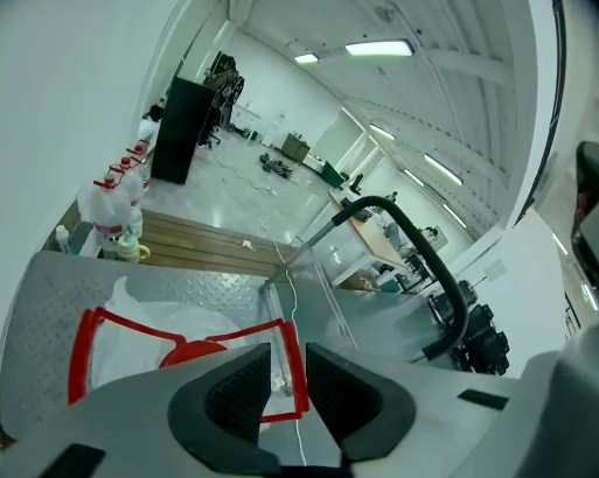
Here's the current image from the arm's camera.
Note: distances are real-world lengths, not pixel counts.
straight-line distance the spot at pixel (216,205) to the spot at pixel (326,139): 5.69 metres
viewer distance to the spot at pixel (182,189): 1.72 metres
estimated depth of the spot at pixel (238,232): 1.63 metres
